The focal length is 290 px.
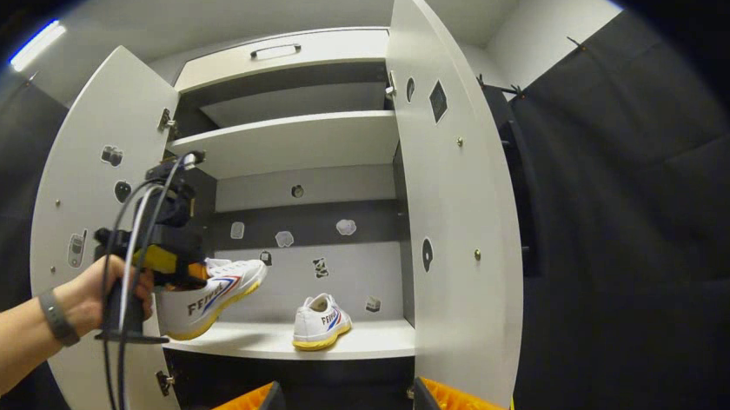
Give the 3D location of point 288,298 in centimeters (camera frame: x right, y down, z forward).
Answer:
(-19.5, 26.6, 64.6)

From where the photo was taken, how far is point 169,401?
309 mm

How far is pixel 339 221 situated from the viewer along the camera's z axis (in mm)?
708

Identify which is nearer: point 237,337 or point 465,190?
point 465,190

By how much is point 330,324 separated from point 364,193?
1.351ft

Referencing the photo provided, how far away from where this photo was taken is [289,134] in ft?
1.690

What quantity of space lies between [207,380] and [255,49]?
0.910m

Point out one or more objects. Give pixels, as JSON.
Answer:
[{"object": "shoe", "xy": [212, 290]}, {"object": "dark cloth wall", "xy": [637, 221]}]

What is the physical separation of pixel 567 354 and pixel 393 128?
0.894m

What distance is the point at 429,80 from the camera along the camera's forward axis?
275 millimetres

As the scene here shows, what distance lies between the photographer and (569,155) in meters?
0.737

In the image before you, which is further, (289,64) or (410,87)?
(289,64)

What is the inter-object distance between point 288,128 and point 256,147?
106 mm

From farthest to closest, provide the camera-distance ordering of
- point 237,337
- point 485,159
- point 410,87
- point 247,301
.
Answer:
point 247,301 → point 237,337 → point 410,87 → point 485,159

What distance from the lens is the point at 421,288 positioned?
34.6 cm

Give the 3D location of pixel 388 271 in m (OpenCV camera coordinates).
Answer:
(0.061, 0.186, 0.670)

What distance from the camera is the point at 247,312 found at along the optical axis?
63.1cm

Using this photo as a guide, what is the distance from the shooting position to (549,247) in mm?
790
